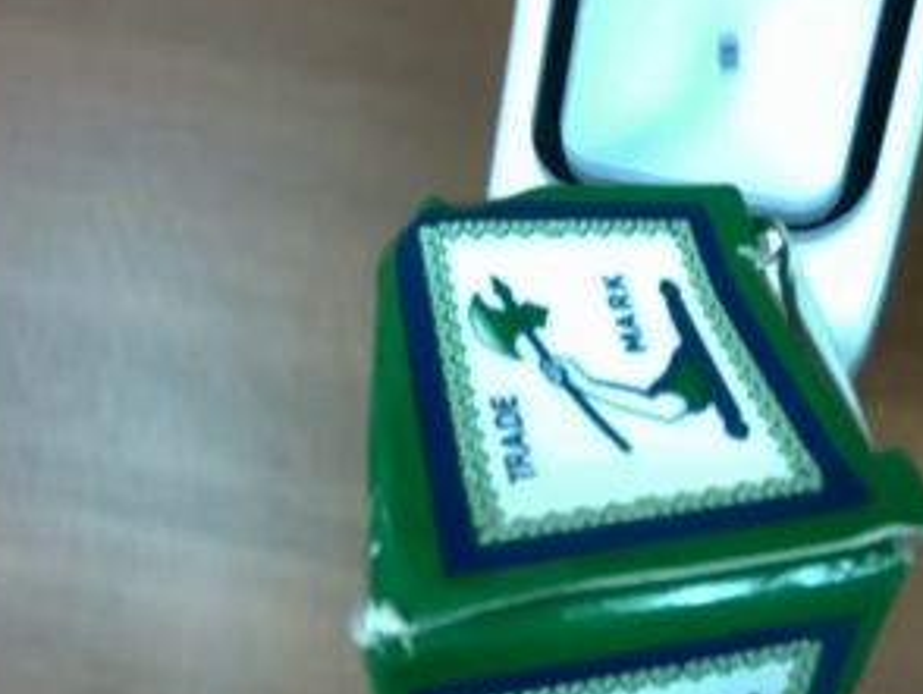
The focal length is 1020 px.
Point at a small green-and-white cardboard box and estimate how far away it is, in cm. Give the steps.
Position in the image: (648, 516)
Endpoints: (369, 604), (874, 635)
Span in pixels = sqrt((874 - 369)^2 + (635 - 604)^2) = 506 px
Actual span ≈ 2.6 cm
Depth = focal length * actual span / span in pixels = 1020 * 2.6 / 506 = 5.2 cm
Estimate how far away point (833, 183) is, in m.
0.212
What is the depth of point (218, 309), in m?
0.291
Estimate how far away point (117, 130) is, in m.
0.298
